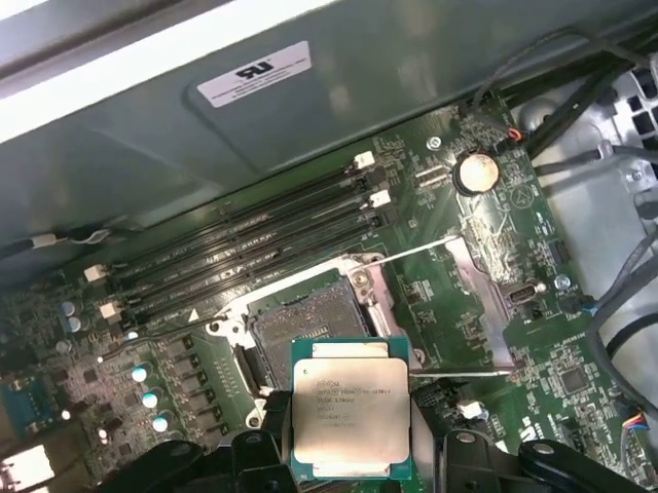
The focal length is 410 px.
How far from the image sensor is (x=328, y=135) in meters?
0.195

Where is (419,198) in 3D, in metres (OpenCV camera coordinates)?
(0.050, -0.028, 0.219)

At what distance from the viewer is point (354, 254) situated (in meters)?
0.218

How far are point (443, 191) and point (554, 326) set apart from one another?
0.094m

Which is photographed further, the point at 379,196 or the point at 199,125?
the point at 379,196

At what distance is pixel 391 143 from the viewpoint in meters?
0.219

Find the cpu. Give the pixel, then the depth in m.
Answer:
(349, 412), 0.151 m

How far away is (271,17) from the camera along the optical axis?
7.0 centimetres

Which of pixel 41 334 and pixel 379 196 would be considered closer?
pixel 379 196

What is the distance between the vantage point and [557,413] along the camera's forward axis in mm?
219

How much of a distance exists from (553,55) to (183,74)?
198mm

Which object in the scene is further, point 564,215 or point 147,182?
point 564,215

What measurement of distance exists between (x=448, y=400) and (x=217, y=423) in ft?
0.406

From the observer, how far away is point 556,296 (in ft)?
0.716

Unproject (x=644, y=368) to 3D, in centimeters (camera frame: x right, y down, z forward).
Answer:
(18.2, 6.7, 23.1)

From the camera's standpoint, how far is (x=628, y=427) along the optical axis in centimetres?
20.1

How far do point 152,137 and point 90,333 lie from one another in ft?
0.497

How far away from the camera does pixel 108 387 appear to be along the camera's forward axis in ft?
0.732
